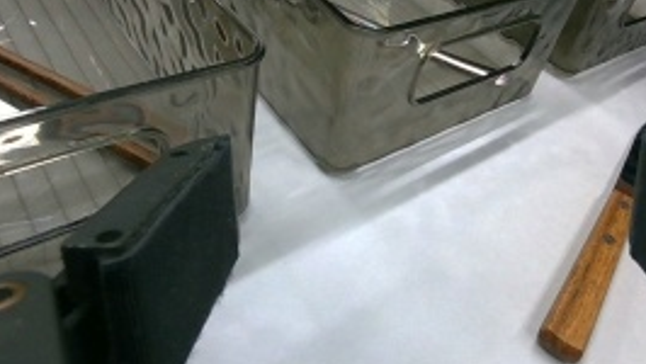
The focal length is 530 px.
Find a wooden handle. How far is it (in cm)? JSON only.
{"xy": [567, 328], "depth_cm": 18.8}
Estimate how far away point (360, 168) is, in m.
0.241
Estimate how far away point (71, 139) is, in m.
0.133
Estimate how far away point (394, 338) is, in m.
0.182
